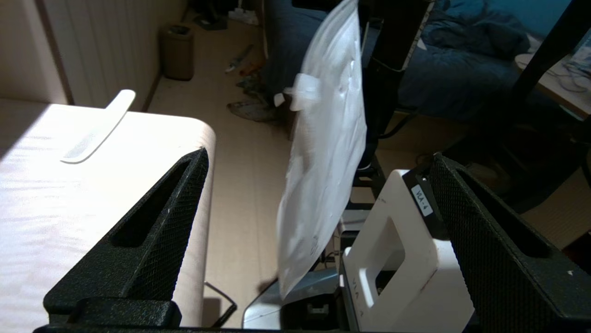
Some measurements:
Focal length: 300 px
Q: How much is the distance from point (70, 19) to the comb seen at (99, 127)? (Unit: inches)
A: roughly 26.9 inches
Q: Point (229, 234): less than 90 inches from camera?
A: yes
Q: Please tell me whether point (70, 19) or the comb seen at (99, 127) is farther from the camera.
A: point (70, 19)
